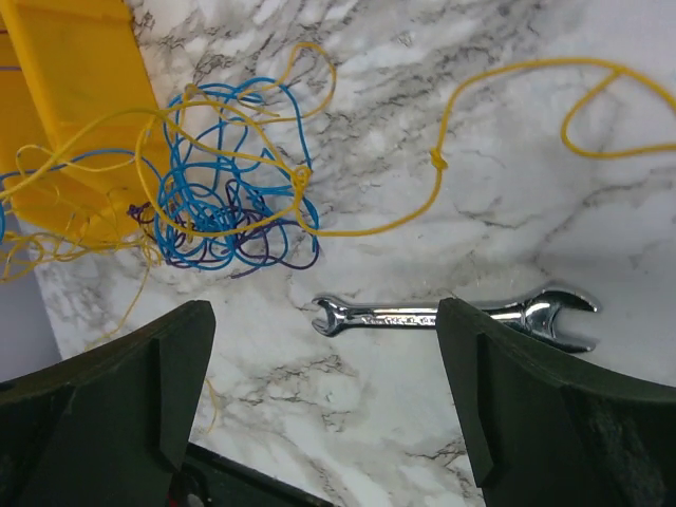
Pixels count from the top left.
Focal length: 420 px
- In a selfie-style mirrored version of this photo, is the yellow plastic bin at (74, 48) on the left side?
= no
- Seen through the front of a slide of this image, which side holds the yellow plastic bin at (74, 48), right or left?
= left
